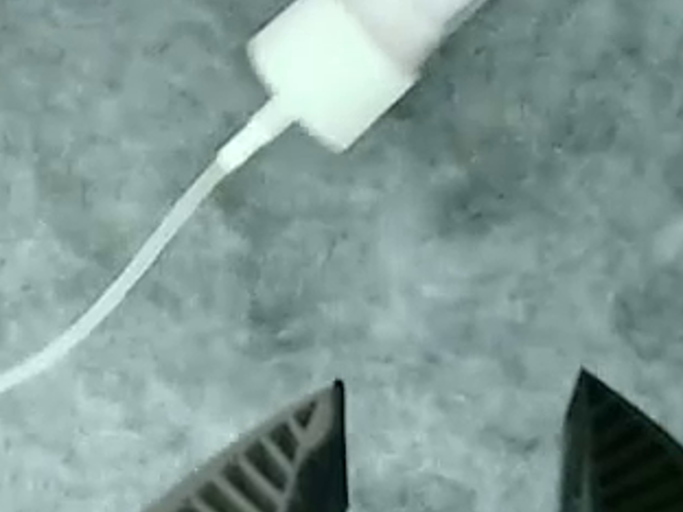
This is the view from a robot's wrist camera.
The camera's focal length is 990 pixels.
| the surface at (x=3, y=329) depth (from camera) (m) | 0.185 |
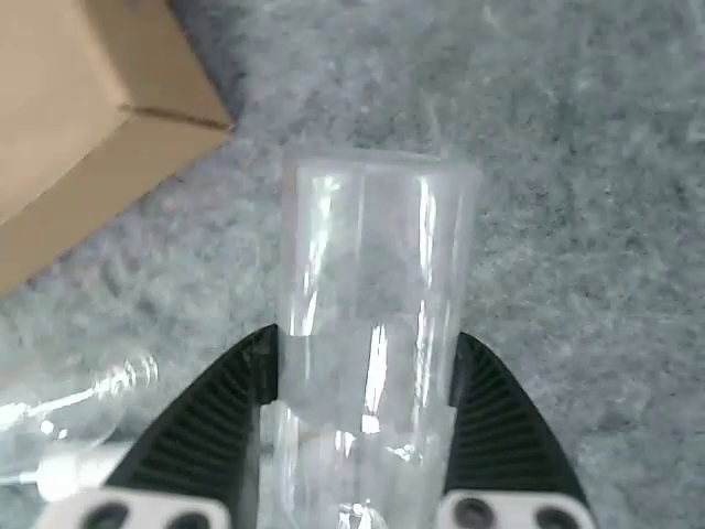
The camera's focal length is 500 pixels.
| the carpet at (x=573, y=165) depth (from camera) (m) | 0.146 |
